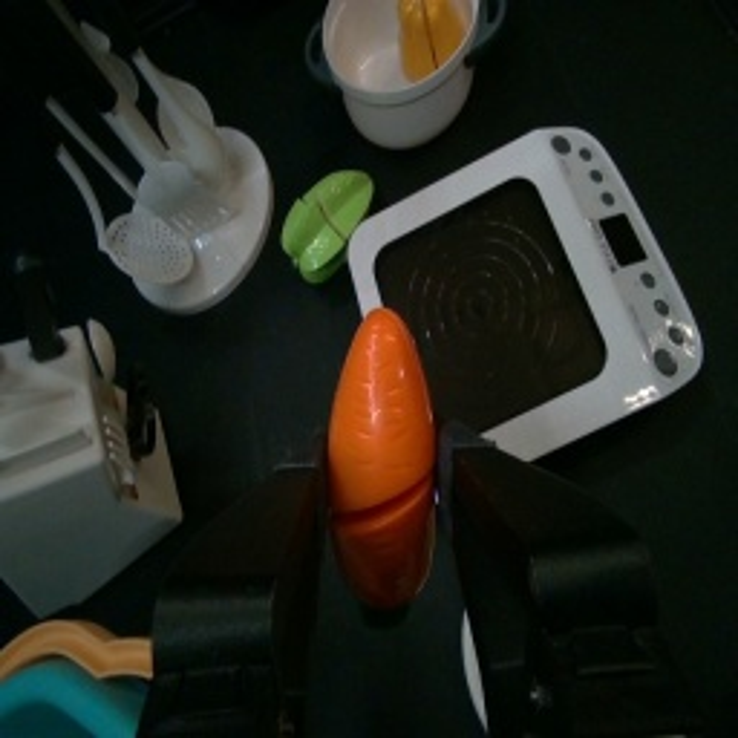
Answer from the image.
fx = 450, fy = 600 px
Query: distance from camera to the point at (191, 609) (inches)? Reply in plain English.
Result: Depth: 2.8 inches.
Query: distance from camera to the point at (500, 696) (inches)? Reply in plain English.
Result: Depth: 3.9 inches.
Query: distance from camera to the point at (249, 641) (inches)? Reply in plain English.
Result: Depth: 2.7 inches.
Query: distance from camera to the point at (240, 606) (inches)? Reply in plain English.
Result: Depth: 2.8 inches.
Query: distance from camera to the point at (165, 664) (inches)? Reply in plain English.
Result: Depth: 2.7 inches.
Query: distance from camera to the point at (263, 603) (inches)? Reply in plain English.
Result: Depth: 2.8 inches.
